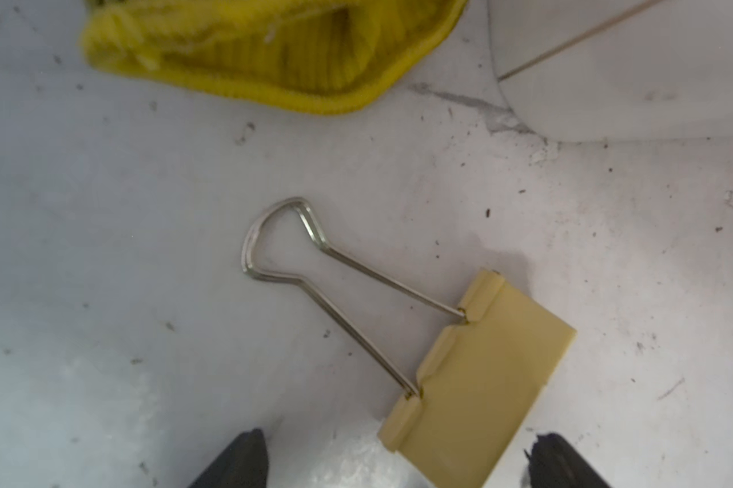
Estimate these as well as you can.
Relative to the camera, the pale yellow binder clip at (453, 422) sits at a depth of 100 mm.
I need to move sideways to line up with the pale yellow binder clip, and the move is 12 mm to the right.
